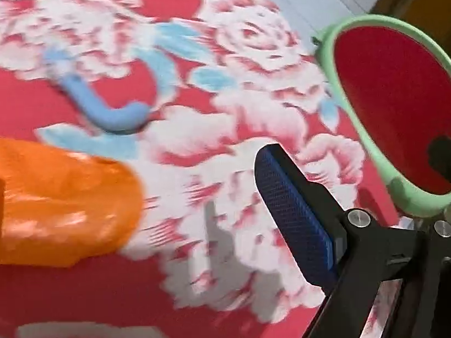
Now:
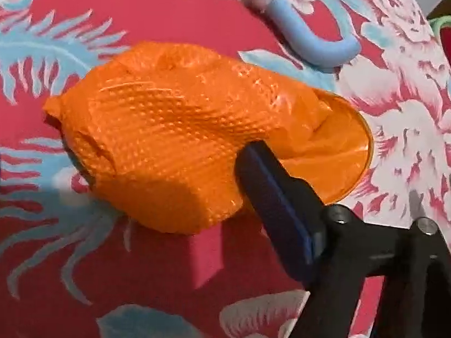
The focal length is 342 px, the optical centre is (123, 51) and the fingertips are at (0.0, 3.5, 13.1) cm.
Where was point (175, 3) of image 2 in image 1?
out of view
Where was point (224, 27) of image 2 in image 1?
[27, 109]
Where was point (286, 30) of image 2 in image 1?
[78, 104]
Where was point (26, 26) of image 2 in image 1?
out of view
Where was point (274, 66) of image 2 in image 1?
[62, 139]
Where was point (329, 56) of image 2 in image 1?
[119, 122]
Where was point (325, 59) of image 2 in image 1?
[117, 125]
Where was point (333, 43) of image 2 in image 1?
[121, 109]
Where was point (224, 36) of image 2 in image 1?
[25, 117]
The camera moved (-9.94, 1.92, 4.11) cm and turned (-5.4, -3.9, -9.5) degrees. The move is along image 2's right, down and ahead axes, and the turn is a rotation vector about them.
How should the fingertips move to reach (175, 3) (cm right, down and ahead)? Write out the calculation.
Match in image 1: out of view, so can't triangulate
Depth by eye ≈ 17.2 cm
Right of the camera = (x − centre x) × depth / focal length = (175 − 123) × 17.2 / 342 = 2.6 cm
Down from the camera = (y − centre y) × depth / focal length = (3 − 51) × 17.2 / 342 = -2.4 cm
Offset = (right, down, depth) − fingertips = (2.6, -2.4, 17.2) − (0.0, 3.5, 13.1) = (2.6, -5.9, 4.1) cm
If I closed now, would that point be between the fingertips? no
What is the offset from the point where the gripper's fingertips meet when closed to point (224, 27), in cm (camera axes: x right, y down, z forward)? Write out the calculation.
Match in image 1: (27, 109)
Lens distortion: small
With the camera's turn undone = (27, 109) rotated by (5.4, 3.9, 9.5) degrees = (47, 61)
Parallax in x = 47 − 224 = -177 px
Pixels from centre = 47 − 123 = -76 px
Depth = (focal length × move right − pixels from centre × move ahead) / parallax = (342 × (-9.94) − (-76) × 4.11) / (-177) = (-3399.48 − (-312.36)) / (-177) = -3087.12 / (-177) = 17.4 cm
Right of the camera ≈ 5.4 cm
Down from the camera ≈ -1.2 cm
Offset = (right, down, depth) − fingertips = (5.4, -1.2, 17.4) − (0.0, 3.5, 13.1) = (5.4, -4.7, 4.3) cm
If I closed now, would that point be between the fingertips? no
